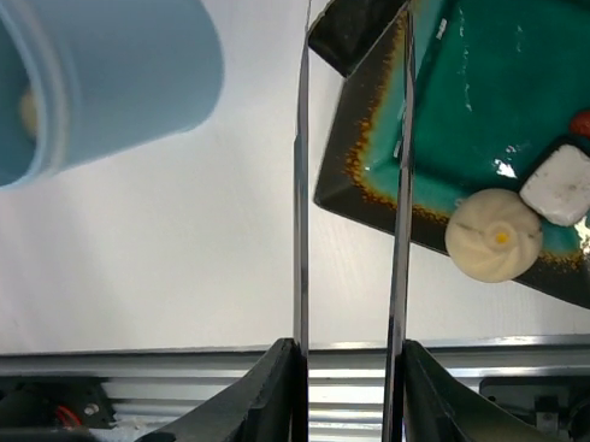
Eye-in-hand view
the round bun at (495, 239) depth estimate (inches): 11.1
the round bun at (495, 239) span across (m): 0.054
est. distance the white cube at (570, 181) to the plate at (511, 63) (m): 0.077
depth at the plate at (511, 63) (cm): 27.2
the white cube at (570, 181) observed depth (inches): 10.7
